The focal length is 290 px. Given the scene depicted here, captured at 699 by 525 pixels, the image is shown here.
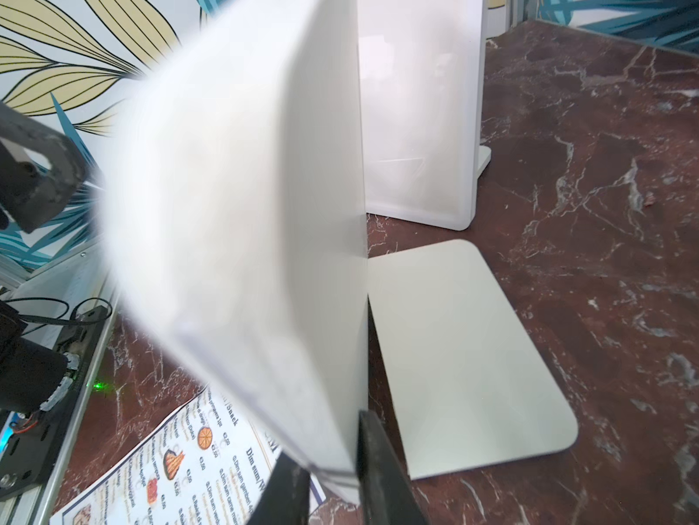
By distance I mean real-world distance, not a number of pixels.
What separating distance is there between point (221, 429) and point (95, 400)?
0.19 metres

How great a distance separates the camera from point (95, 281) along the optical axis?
46.3 cm

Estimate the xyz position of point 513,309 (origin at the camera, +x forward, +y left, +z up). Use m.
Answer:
(0.223, -0.120, -0.032)

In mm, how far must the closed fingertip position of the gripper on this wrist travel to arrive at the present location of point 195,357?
70

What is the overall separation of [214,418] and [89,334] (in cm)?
25.8

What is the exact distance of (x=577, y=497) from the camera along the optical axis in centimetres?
15.9

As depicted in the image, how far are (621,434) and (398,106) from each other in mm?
244

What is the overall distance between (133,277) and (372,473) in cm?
6.5

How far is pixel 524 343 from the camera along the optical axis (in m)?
0.21

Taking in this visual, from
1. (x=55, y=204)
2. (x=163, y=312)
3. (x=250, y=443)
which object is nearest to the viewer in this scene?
(x=163, y=312)

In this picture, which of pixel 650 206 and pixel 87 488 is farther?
pixel 87 488

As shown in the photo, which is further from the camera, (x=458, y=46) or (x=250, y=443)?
(x=250, y=443)

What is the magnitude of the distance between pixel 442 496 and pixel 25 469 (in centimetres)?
39.1

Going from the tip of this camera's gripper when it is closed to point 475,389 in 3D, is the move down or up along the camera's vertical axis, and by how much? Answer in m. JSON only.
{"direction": "down", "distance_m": 0.027}

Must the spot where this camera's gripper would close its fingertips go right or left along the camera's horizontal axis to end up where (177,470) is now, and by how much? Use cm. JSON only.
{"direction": "left", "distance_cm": 13.8}

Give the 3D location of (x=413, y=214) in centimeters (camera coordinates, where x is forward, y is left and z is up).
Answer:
(29.7, -6.3, 4.5)

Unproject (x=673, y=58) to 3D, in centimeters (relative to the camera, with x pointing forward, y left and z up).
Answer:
(31.2, -32.5, 19.1)

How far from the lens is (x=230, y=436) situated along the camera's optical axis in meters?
0.24

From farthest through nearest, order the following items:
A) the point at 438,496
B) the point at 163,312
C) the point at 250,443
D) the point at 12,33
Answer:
the point at 12,33 > the point at 250,443 > the point at 438,496 > the point at 163,312

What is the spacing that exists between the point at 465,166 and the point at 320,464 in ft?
0.74

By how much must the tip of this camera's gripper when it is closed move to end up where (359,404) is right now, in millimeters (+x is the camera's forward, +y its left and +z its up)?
(7, -8, 4)

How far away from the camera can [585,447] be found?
0.554 ft

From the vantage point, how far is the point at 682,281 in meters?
0.20

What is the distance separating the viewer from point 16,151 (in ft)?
0.42

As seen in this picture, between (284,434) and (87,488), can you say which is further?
(87,488)

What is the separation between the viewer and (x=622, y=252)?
0.724 ft

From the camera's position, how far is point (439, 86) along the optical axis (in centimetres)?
21.6
